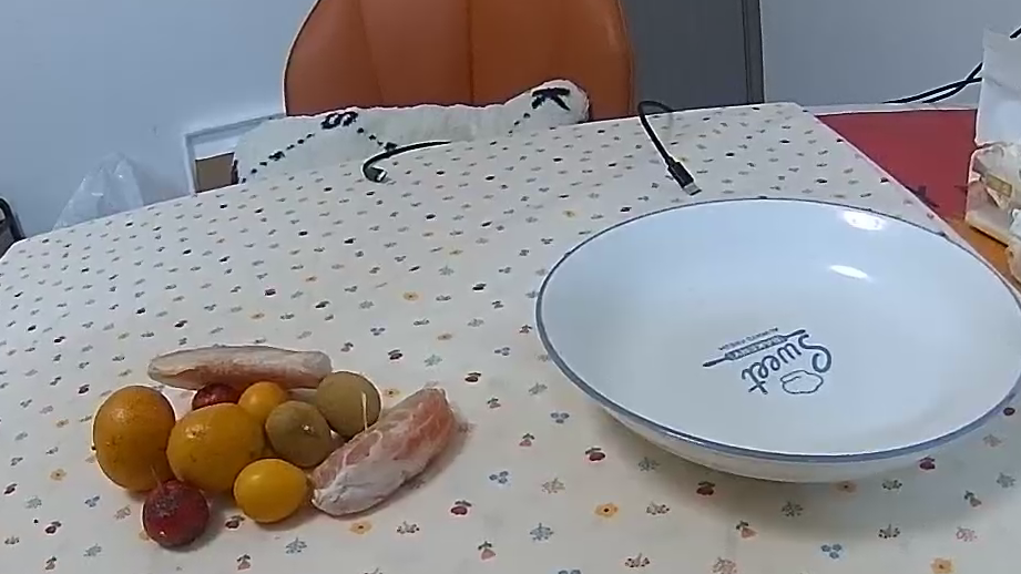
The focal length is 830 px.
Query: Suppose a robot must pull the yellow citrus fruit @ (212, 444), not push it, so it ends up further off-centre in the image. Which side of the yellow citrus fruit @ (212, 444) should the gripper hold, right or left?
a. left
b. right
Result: a
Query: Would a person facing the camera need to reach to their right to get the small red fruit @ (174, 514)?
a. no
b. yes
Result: b
